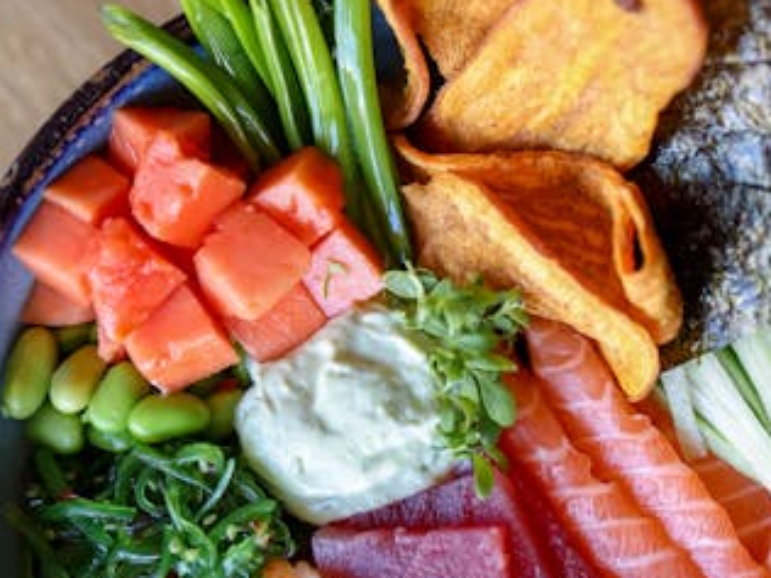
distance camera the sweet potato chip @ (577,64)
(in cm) 46.7
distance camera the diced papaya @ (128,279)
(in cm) 48.0
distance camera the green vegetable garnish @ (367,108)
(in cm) 48.7
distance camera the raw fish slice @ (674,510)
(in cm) 50.8
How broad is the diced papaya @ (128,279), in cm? 1.7
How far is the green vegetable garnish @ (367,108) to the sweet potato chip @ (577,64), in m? 0.044
